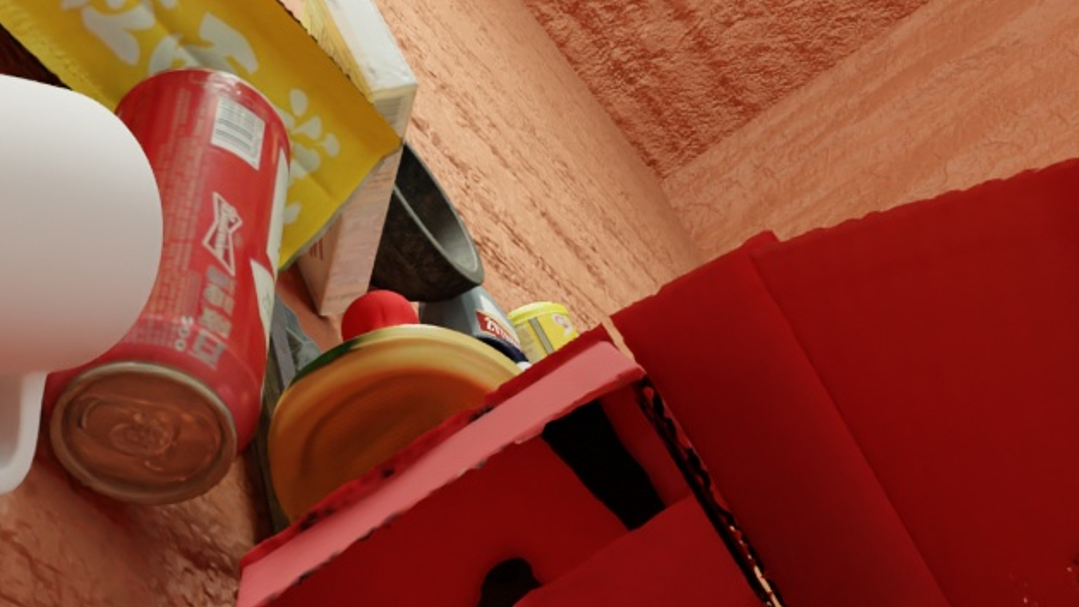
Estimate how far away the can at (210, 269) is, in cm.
52.5
